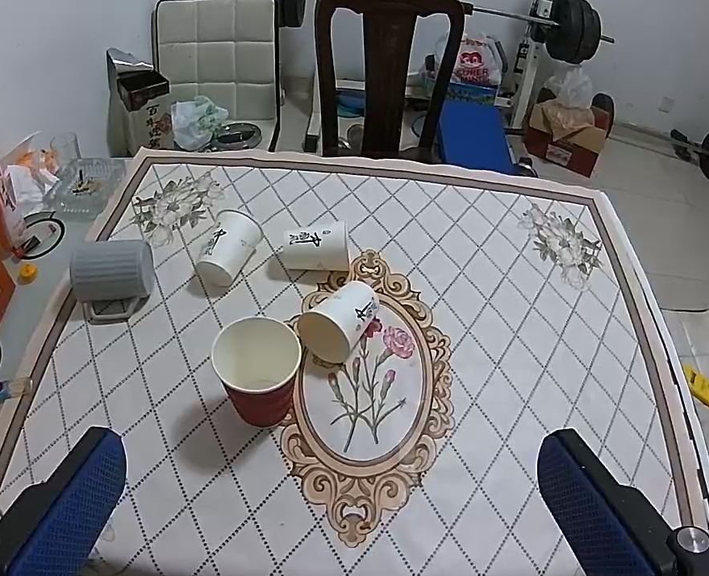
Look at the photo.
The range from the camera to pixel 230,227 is 66.1 centimetres.
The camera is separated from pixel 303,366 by 59.8 centimetres.
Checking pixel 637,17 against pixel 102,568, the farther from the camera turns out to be pixel 637,17.
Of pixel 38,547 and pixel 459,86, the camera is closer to pixel 38,547.
